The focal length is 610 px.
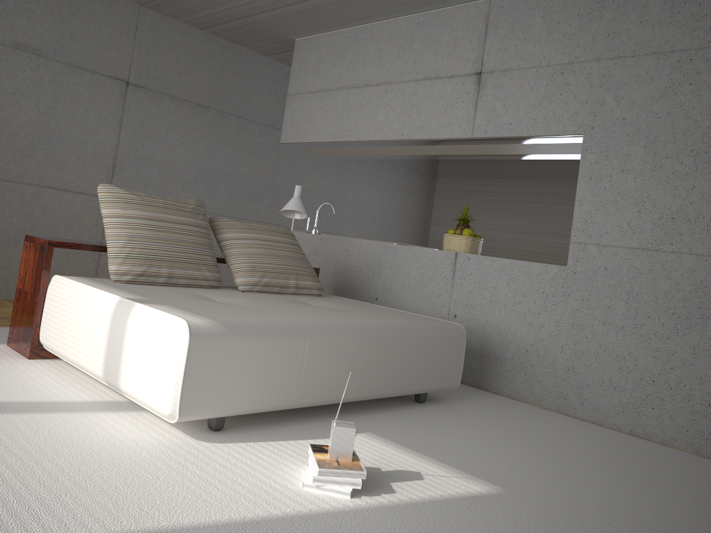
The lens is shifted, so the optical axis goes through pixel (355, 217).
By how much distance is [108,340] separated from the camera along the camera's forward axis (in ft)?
9.96

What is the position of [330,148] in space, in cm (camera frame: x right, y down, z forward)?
(-28, -75, 667)

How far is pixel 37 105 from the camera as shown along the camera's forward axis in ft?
19.1

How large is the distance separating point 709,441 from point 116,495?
3298 millimetres

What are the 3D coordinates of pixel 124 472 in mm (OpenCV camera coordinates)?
(-840, 930, 2233)

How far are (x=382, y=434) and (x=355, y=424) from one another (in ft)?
0.57

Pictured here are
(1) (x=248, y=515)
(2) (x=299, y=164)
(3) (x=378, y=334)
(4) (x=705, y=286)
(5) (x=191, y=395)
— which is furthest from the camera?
(2) (x=299, y=164)

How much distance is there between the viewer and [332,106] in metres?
6.28

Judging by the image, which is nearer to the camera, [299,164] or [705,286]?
[705,286]

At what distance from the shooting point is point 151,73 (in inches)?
260

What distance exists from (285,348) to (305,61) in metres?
4.38

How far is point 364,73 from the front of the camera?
6.02 m

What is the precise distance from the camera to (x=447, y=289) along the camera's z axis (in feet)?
16.5

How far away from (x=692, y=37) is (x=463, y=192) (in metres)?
6.04

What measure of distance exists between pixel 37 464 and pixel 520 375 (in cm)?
328

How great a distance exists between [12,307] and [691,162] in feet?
17.9

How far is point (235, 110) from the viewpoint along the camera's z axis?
24.3 feet

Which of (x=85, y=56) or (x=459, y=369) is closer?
(x=459, y=369)

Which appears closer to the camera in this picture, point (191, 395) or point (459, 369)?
point (191, 395)

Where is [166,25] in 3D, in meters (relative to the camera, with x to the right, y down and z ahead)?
(-2.06, -2.10, 6.69)

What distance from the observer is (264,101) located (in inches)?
303

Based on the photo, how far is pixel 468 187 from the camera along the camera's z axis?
9908 millimetres

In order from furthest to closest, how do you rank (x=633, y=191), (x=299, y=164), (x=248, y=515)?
(x=299, y=164)
(x=633, y=191)
(x=248, y=515)
